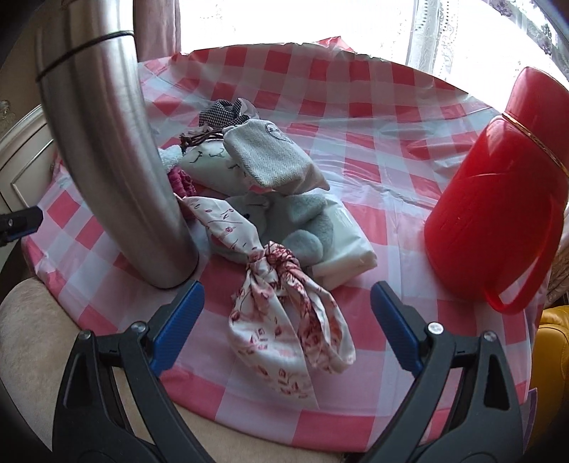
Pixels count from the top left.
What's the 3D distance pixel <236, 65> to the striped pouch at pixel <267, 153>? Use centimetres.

43.4 cm.

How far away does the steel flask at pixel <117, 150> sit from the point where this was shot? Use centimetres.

8.5 cm.

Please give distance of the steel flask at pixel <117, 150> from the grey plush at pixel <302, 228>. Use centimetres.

14.1 cm.

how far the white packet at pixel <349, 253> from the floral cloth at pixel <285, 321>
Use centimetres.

7.4 cm.

